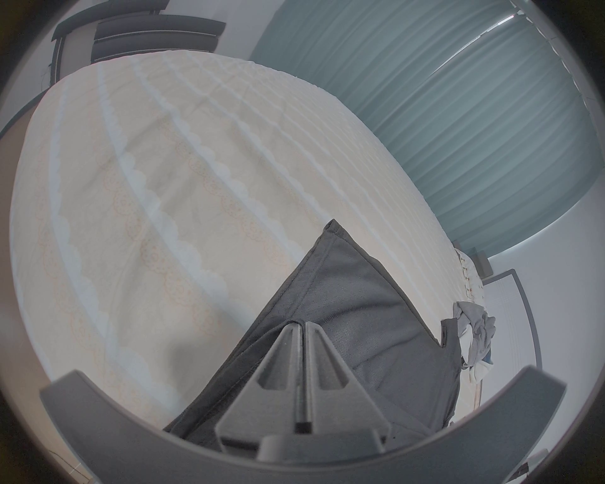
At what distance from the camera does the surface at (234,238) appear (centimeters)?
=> around 13.2 centimeters
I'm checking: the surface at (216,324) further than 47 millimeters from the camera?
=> yes
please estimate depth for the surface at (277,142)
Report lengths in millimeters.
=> around 228 millimeters
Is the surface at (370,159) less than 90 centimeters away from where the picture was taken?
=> yes
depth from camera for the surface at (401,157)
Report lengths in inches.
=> around 45.4 inches
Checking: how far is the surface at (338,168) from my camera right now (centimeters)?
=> around 30.5 centimeters
